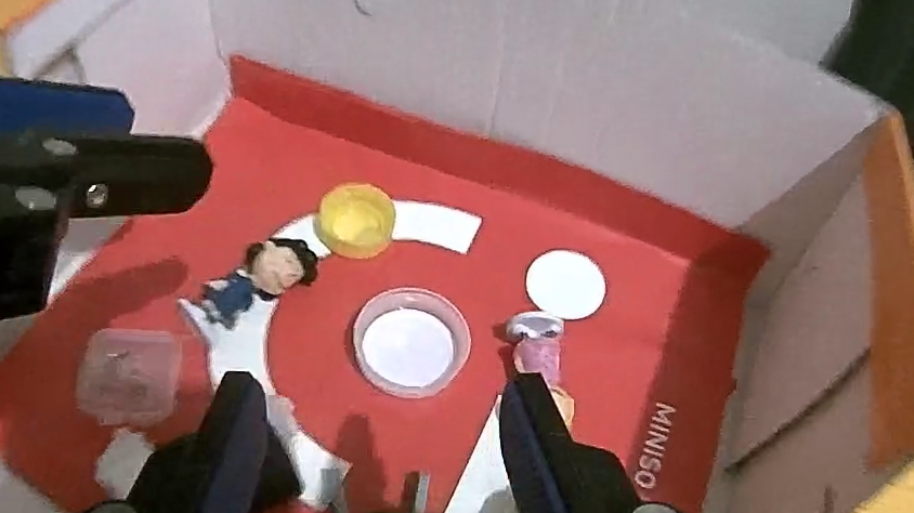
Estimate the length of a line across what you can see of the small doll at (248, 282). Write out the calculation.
True size: about 4.6 cm
Endpoints: (198, 311), (309, 248)
Size in the image = sqrt((309 - 198)^2 + (311 - 248)^2) = 128 px
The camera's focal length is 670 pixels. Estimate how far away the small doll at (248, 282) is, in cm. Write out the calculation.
Distance from the camera = focal length * true size / size in the image = 670 * 4.6 / 128 = 24.1 cm
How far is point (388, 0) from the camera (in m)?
0.254
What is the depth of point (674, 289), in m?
0.246
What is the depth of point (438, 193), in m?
0.278
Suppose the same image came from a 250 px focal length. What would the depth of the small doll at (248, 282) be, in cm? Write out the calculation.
Distance from the camera = focal length * true size / size in the image = 250 * 4.6 / 128 = 9.0 cm
